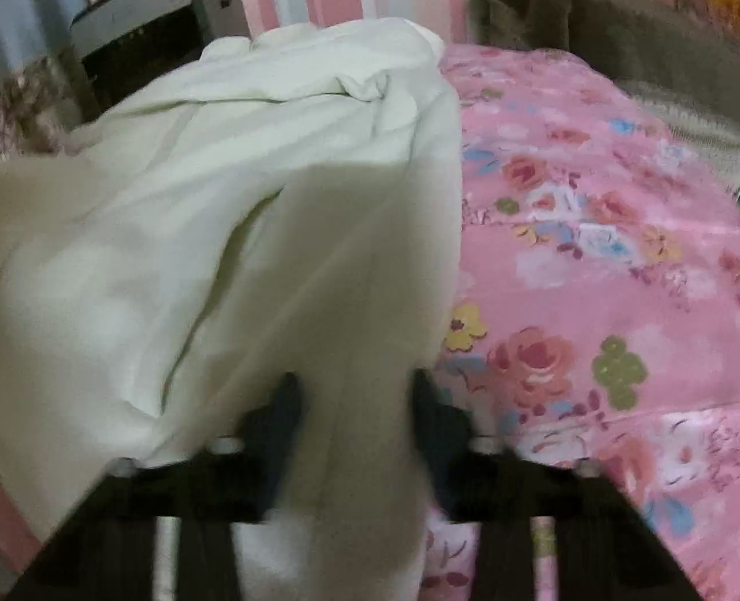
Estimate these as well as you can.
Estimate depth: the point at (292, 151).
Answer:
roughly 23.0 centimetres
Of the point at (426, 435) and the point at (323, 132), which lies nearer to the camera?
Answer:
the point at (426, 435)
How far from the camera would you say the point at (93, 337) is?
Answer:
roughly 13.1 centimetres
